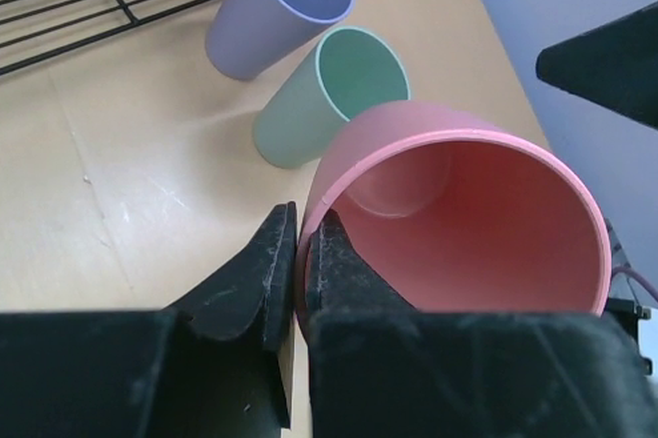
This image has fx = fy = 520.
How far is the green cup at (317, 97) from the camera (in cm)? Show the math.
Physical span ≈ 13.7 cm
Opposite edges: (254, 139), (390, 50)
Apparent span = sqrt((390 - 254)^2 + (139 - 50)^2) = 163 px
Depth = focal length * physical span / apparent span = 520 * 13.7 / 163 = 43.7 cm
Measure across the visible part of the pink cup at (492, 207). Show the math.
Physical span ≈ 6.9 cm
Opposite edges: (305, 213), (595, 204)
Apparent span = sqrt((595 - 305)^2 + (213 - 204)^2) = 290 px
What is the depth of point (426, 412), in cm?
3.0
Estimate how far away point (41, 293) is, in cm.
33.3
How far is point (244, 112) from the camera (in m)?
0.46
